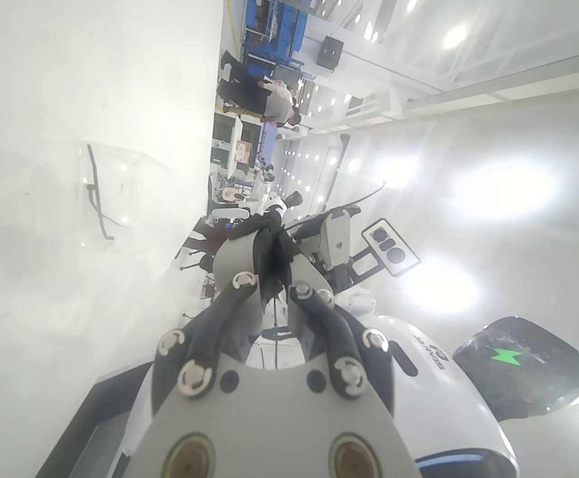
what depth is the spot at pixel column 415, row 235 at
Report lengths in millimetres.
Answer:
Estimated at 4127mm.
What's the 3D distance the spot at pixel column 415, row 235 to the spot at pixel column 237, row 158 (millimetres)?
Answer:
Around 3782mm.
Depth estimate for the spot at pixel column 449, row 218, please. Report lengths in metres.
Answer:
It's about 3.689m away.
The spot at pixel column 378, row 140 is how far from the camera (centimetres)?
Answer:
517.7cm, roughly.
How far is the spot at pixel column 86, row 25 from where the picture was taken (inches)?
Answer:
About 5.9in.
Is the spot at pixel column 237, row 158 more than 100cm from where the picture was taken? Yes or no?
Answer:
yes
